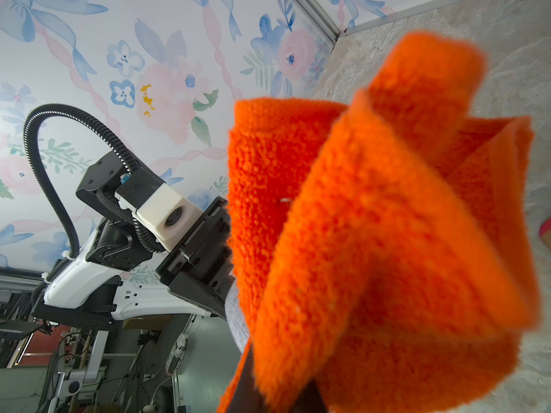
[request] Which is closest to the camera between the spot at pixel (67, 173) and the spot at pixel (293, 59)?
[reply] the spot at pixel (67, 173)
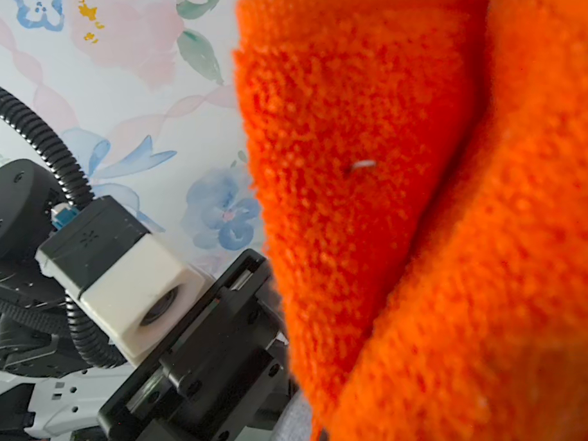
[request] Which is closest to the camera between the spot at pixel (531, 3) and the spot at pixel (183, 409)?
[reply] the spot at pixel (531, 3)
